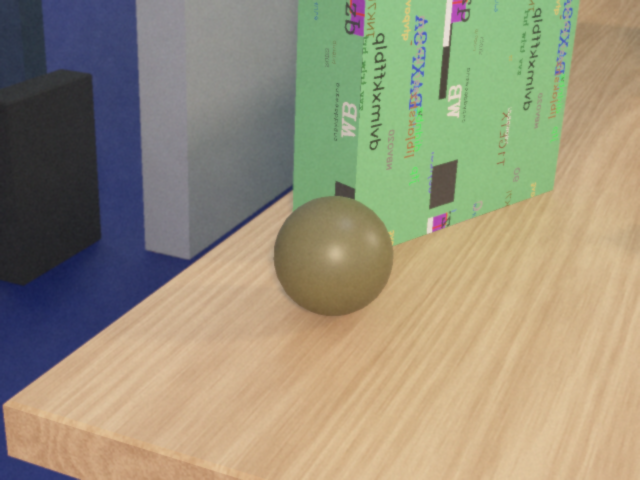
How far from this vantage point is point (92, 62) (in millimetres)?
4036

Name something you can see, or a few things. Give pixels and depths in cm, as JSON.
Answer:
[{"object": "ball", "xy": [333, 255], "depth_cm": 46.9}]

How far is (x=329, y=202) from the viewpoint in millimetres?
485

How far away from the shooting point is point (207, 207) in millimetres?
2361

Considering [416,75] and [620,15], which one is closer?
[416,75]

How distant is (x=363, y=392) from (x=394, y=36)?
199mm

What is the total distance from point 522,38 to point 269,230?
19.4cm

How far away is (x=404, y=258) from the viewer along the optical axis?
22.56 inches

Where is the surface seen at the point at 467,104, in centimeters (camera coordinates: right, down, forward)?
(8.8, -8.1, 59.1)

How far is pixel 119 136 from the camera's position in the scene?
3166 millimetres

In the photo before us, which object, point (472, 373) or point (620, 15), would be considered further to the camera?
point (620, 15)

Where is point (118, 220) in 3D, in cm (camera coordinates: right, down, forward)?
(-51.7, -5.0, 253.7)

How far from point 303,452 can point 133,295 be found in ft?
5.920

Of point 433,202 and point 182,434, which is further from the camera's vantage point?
point 433,202

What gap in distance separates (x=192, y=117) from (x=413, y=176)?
168.5 cm

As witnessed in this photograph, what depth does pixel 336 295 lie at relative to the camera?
476mm

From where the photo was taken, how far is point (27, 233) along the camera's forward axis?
2150mm

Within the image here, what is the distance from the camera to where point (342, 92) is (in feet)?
1.762
